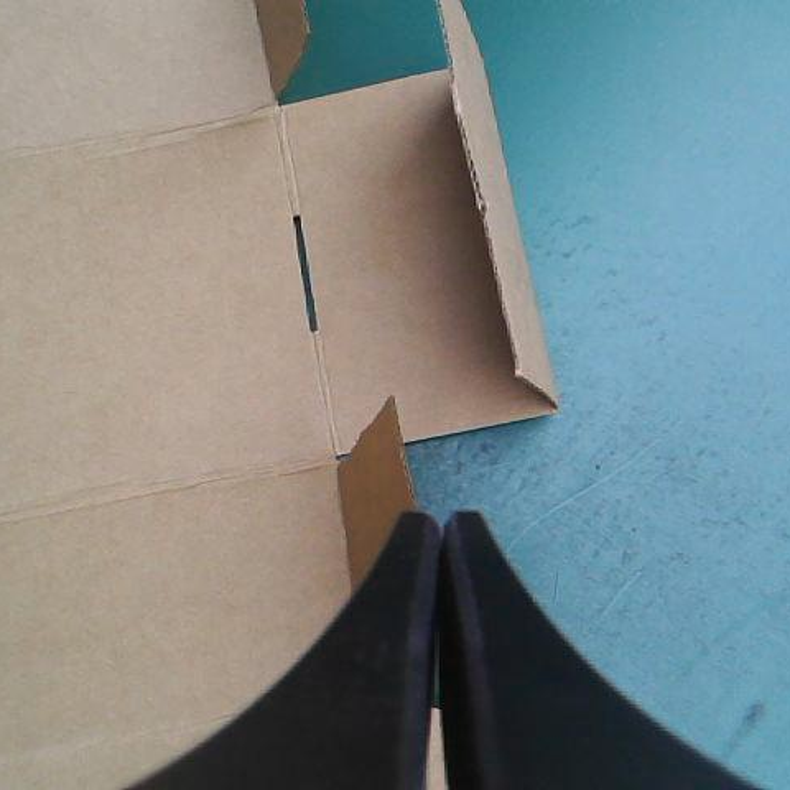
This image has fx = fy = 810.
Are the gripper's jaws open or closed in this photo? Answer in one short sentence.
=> The gripper's jaws look closed, or very nearly so.
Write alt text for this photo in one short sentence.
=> An unfolded brown cardboard box lies on a blue-green surface in front of a dark gripper.
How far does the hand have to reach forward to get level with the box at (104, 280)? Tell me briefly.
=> Around 10.9 inches forward.
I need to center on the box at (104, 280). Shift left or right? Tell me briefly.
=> Left, as far as I can tell.
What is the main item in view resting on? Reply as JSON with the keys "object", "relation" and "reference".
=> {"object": "unfolded cardboard box", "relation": "on", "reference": "blue-green surface"}
